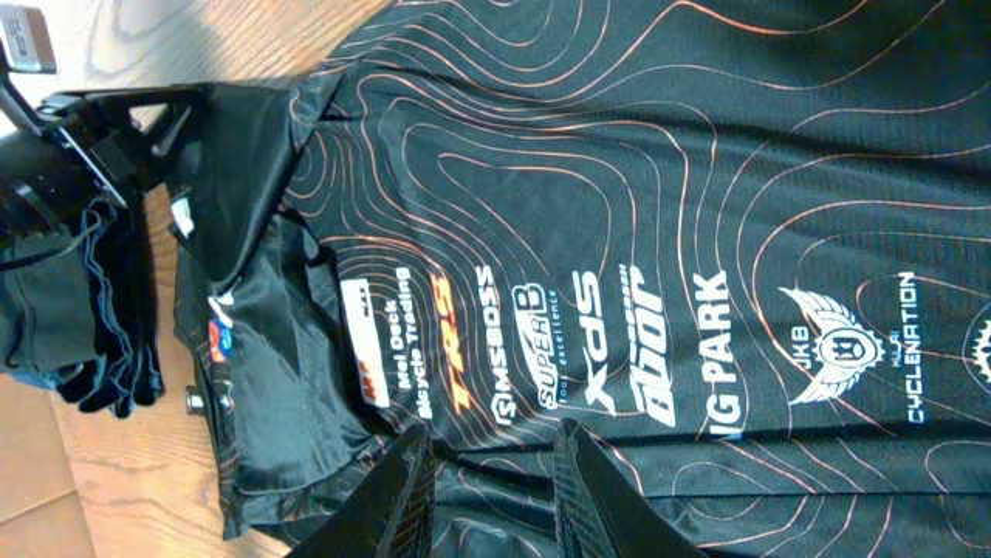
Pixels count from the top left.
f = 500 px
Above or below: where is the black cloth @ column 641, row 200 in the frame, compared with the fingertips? The black cloth @ column 641, row 200 appears above the fingertips in the frame.
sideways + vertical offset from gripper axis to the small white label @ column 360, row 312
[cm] In the end effector's frame, pointing the fingers straight at the small white label @ column 360, row 312 calls for a shift of 8.7 cm to the left and 8.6 cm down.
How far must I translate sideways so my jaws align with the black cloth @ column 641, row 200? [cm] For the black cloth @ column 641, row 200: 6.2 cm to the right.
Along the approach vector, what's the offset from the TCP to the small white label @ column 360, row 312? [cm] Approximately 21.7 cm.
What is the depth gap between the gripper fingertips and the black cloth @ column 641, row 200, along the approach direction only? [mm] 133 mm ahead.
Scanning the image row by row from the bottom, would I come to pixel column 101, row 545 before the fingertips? Yes.
